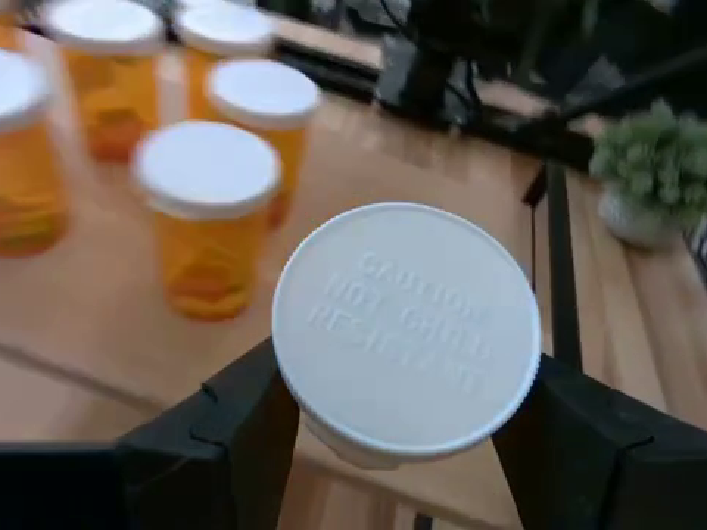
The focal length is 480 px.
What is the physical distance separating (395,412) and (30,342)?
0.157m

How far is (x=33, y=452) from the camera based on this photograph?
0.034 m

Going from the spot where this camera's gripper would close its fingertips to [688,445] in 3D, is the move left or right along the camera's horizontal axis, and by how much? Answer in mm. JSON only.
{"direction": "right", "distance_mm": 31}

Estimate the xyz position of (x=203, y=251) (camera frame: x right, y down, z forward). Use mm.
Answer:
(-51, -5, 163)

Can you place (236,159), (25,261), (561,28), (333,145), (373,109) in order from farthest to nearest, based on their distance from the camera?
(373,109) → (561,28) → (333,145) → (25,261) → (236,159)

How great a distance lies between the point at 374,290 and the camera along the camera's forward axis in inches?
3.23

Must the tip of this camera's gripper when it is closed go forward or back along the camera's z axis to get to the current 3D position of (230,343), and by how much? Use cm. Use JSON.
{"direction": "forward", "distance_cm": 8.0}

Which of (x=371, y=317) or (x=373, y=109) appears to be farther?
(x=373, y=109)

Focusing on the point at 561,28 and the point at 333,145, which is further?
the point at 561,28

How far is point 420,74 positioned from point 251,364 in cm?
60.2

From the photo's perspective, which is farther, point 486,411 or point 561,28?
point 561,28

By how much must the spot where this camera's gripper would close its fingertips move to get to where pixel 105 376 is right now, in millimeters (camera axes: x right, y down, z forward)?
(-99, 20, 59)

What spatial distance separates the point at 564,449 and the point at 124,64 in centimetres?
22.3

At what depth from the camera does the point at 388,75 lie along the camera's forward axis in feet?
2.139

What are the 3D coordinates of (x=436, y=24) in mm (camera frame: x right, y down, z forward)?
(100, -290, 574)

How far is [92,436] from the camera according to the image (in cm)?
29.1

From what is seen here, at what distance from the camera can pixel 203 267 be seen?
17.0cm

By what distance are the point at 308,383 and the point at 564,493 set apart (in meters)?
0.042

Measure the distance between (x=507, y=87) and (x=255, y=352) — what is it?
719mm

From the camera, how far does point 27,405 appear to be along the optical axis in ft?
0.967

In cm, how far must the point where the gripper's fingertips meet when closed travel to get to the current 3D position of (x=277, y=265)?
12.3

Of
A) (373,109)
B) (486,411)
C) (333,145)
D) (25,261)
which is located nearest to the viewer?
(486,411)

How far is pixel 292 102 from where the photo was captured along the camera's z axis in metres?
0.198

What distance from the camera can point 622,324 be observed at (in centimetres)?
45.7

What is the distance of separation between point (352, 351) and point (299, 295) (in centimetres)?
1.4

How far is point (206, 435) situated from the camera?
0.060 m

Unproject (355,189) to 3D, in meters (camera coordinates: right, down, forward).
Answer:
(0.001, -0.043, 0.274)
